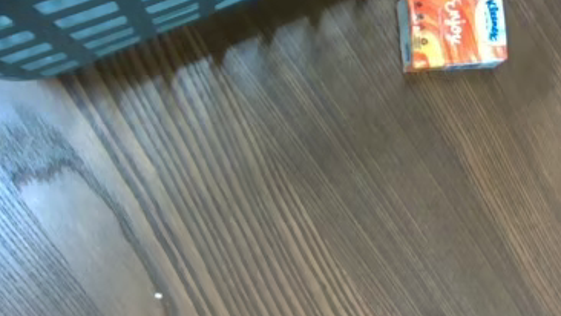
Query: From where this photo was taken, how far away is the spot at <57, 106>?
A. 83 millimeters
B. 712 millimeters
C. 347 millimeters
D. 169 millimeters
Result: C
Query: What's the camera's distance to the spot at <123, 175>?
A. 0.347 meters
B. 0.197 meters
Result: A
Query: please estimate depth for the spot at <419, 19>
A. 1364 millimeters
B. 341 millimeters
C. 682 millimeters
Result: B
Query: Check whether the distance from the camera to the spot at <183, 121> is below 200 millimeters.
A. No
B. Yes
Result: A
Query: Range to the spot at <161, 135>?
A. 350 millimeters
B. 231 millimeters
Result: A
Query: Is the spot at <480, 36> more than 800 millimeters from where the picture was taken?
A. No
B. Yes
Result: A
